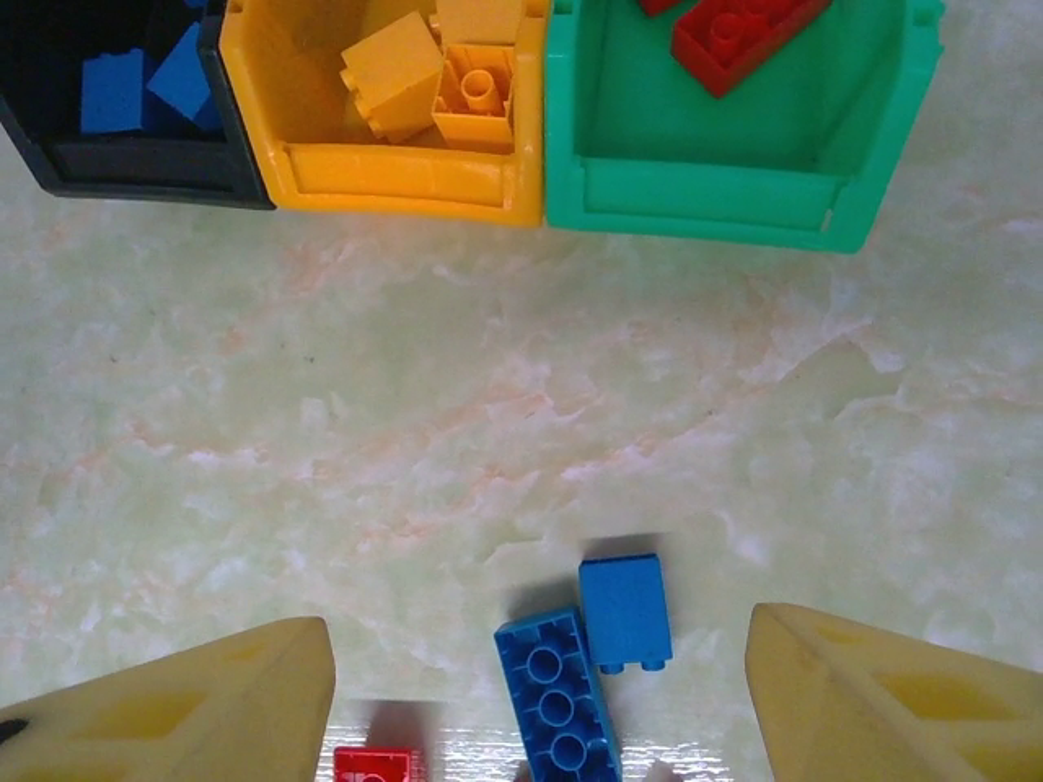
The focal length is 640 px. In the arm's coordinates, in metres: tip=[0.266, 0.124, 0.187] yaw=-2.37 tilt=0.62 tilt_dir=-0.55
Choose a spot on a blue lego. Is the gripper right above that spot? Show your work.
Blue lego: pixel (548, 672)
Spot straight below the gripper: (612, 548)
Offset right in the picture ≈ -0.026 m
Offset up in the picture ≈ -0.045 m
Picture right, in the arm's axes = (cos(yaw), sin(yaw)) = (cos(-2.37), sin(-2.37)) = (-0.717, -0.697)
Picture up, in the arm's axes = (-sin(yaw), cos(yaw)) = (0.697, -0.717)
Move = offset right · picture right + offset up · picture up = -0.026 · (-0.717, -0.697) + (-0.045) · (0.697, -0.717) = (-0.013, 0.050) m
New position = tip + move = (0.266, 0.124) + (-0.013, 0.050) = (0.253, 0.174) m
Length of the move = √((-0.013)² + 0.050²) = 0.052 m
Lined up (within 0.02 m)? 0.052 ≥ 0.02, so no
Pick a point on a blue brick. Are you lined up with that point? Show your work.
Blue brick: pixel (180, 82)
Spot straight below the gripper: (612, 548)
Offset right in the picture ≈ -0.183 m
Offset up in the picture ≈ 0.213 m
Picture right, in the arm's axes = (cos(yaw), sin(yaw)) = (cos(-2.37), sin(-2.37)) = (-0.717, -0.697)
Picture up, in the arm's axes = (-sin(yaw), cos(yaw)) = (0.697, -0.717)
Move = offset right · picture right + offset up · picture up = -0.183 · (-0.717, -0.697) + 0.213 · (0.697, -0.717) = (0.280, -0.025) m
New position = tip + move = (0.266, 0.124) + (0.280, -0.025) = (0.546, 0.099) m
Length of the move = √(0.280² + (-0.025)²) = 0.281 m
Lined up (within 0.02 m)? 0.281 ≥ 0.02, so no
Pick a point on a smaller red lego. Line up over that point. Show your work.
Smaller red lego: pixel (726, 39)
Spot straight below the gripper: (612, 548)
Offset right in the picture ≈ 0.059 m
Offset up in the picture ≈ 0.207 m
Picture right, in the arm's axes = (cos(yaw), sin(yaw)) = (cos(-2.37), sin(-2.37)) = (-0.717, -0.697)
Picture up, in the arm's axes = (-sin(yaw), cos(yaw)) = (0.697, -0.717)
Move = offset right · picture right + offset up · picture up = 0.059 · (-0.717, -0.697) + 0.207 · (0.697, -0.717) = (0.102, -0.190) m
New position = tip + move = (0.266, 0.124) + (0.102, -0.190) = (0.368, -0.066) m
Length of the move = √(0.102² + (-0.190)²) = 0.216 m
Lined up before moving (within 0.02 m)? 0.216 ≥ 0.02, so no
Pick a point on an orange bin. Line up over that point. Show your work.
Orange bin: pixel (320, 155)
Spot straight below the gripper: (612, 548)
Offset right in the picture ≈ -0.108 m
Offset up in the picture ≈ 0.160 m
Picture right, in the arm's axes = (cos(yaw), sin(yaw)) = (cos(-2.37), sin(-2.37)) = (-0.717, -0.697)
Picture up, in the arm's axes = (-sin(yaw), cos(yaw)) = (0.697, -0.717)
Move = offset right · picture right + offset up · picture up = -0.108 · (-0.717, -0.697) + 0.160 · (0.697, -0.717) = (0.189, -0.039) m
New position = tip + move = (0.266, 0.124) + (0.189, -0.039) = (0.455, 0.085) m
Length of the move = √(0.189² + (-0.039)²) = 0.193 m
Lined up before moving (within 0.02 m)? 0.193 ≥ 0.02, so no
